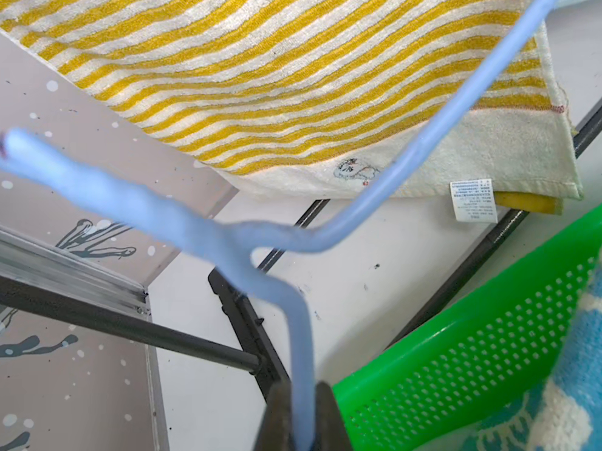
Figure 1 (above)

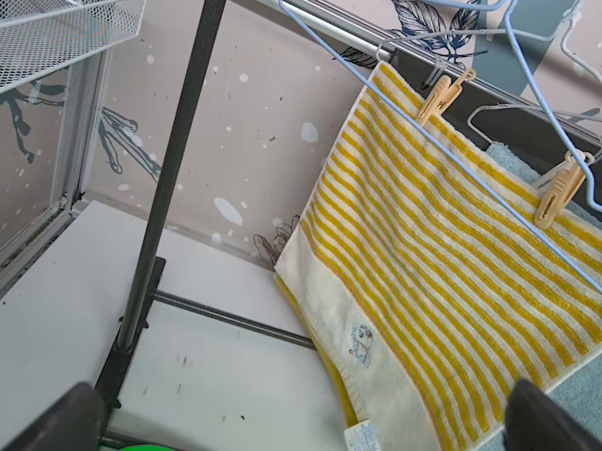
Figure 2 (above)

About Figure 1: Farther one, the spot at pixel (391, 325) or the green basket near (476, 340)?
That's the spot at pixel (391, 325).
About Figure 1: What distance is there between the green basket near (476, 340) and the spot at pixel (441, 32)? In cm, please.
It's about 18.9 centimetres.
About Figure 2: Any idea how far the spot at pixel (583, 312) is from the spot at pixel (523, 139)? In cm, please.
Just about 32.2 centimetres.
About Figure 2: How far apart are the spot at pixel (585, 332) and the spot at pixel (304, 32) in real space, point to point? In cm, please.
Somewhere around 47.8 centimetres.
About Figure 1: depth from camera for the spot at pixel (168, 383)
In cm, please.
Maybe 56.8 centimetres.
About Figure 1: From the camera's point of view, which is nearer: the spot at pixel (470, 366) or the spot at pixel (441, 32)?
The spot at pixel (441, 32) is the nearer one.
